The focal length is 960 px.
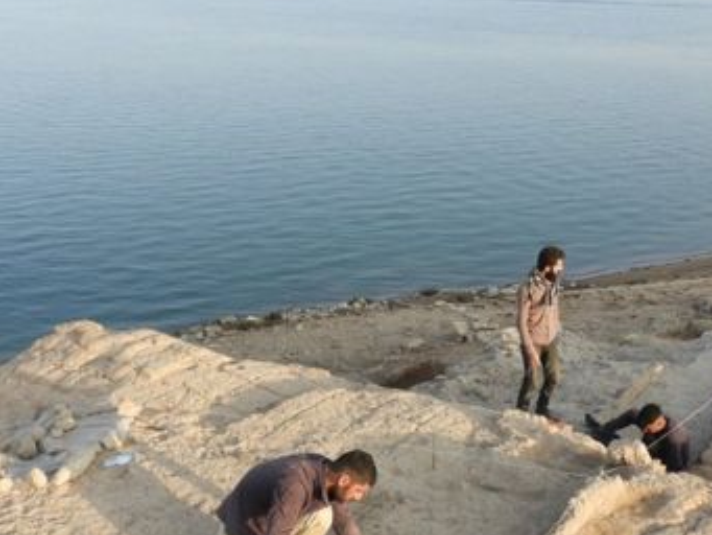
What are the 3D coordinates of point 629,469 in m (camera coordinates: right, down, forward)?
(2.40, 1.78, 8.50)

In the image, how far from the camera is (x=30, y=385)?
11685mm

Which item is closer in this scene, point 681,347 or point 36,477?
point 36,477

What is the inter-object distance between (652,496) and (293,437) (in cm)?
349

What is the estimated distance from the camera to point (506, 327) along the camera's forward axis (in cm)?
1958

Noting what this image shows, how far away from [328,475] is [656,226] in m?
24.8

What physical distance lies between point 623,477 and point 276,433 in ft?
11.3

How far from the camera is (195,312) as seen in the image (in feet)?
75.2

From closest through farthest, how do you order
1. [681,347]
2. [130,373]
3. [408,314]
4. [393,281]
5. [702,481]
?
[702,481], [130,373], [681,347], [408,314], [393,281]

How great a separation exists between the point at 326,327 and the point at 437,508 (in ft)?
39.6

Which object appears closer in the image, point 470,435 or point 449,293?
point 470,435

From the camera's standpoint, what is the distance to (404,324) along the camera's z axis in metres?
19.9

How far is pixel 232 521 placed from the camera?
689cm

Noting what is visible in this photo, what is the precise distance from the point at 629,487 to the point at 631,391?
5230 millimetres

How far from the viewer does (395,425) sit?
9.76 meters

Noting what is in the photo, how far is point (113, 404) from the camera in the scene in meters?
10.5

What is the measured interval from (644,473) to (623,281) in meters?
17.3

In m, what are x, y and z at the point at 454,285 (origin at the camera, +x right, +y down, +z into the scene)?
(2.55, 0.47, 25.13)

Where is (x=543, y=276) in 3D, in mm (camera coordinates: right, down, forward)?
(2100, 108, 10823)

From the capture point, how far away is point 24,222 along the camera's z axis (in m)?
27.2

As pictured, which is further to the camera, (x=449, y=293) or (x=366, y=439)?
(x=449, y=293)

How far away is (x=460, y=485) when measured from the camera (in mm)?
8706

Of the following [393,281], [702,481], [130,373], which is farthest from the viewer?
[393,281]
